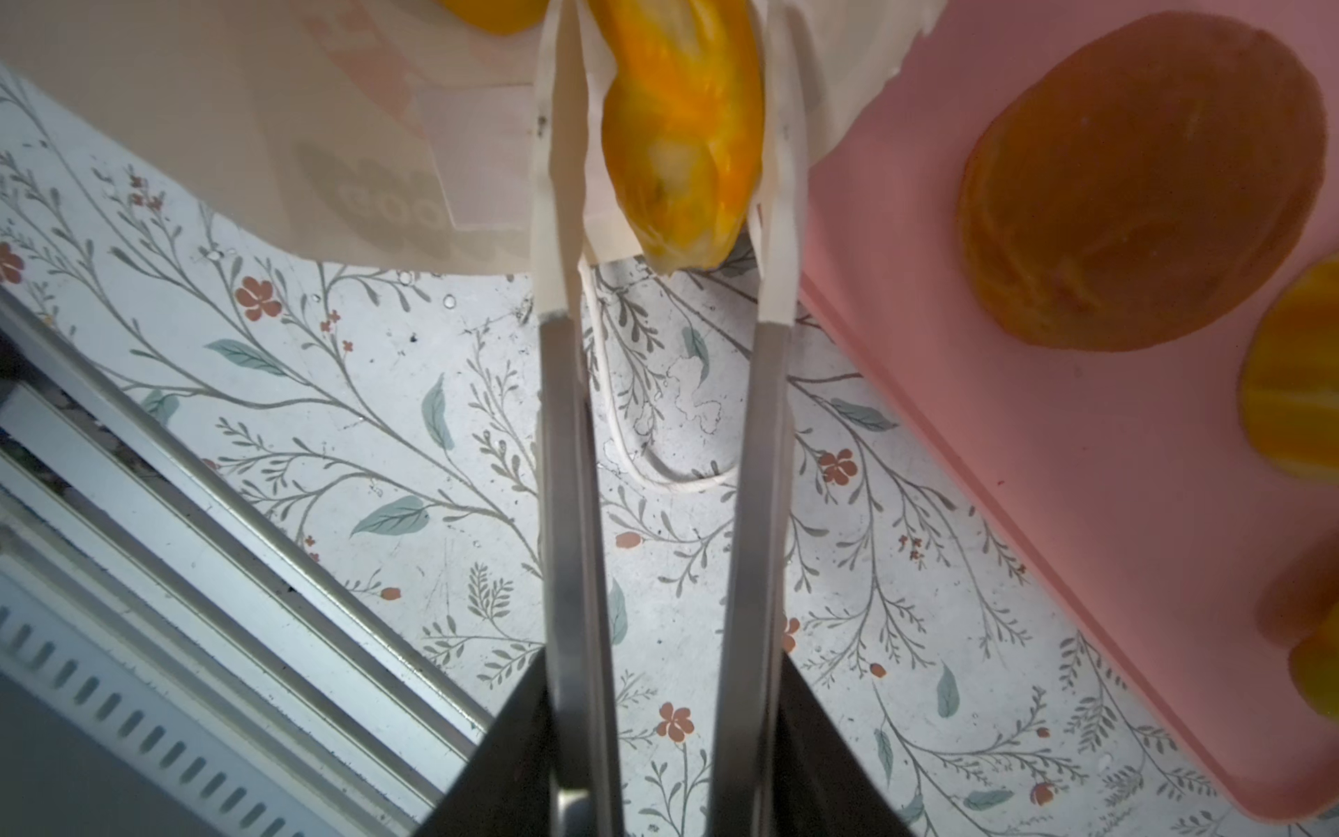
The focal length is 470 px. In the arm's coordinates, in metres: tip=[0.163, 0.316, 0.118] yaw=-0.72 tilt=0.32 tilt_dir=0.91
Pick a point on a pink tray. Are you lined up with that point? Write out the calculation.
Pink tray: pixel (1183, 547)
Spot straight below the gripper: (665, 498)
Gap right in the image ≈ 0.220 m
Gap up in the image ≈ -0.021 m
Image right, in the arm's axes = (cos(yaw), sin(yaw)) = (cos(-0.72), sin(-0.72)) = (0.752, -0.659)
Image up, in the arm's axes = (-sin(yaw), cos(yaw)) = (0.659, 0.752)
Move = gap right × image right + gap up × image up = 0.220 × (0.752, -0.659) + (-0.021) × (0.659, 0.752) = (0.152, -0.161) m
New position = tip + move = (0.163, 0.316) + (0.152, -0.161) = (0.315, 0.155) m
Length of the move = √(0.152² + (-0.161)²) = 0.221 m
Lined up (within 0.02 m)? 0.221 ≥ 0.02, so no
